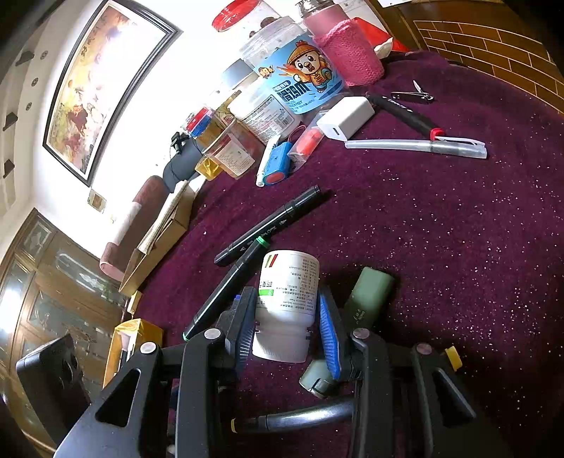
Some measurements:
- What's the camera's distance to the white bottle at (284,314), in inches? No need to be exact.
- I'd say 4 inches.
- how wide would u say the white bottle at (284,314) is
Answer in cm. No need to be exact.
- Close to 3 centimetres.
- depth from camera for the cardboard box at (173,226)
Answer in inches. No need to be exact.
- Around 15 inches.
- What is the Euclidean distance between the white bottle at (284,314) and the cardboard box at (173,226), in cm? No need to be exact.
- ~36 centimetres
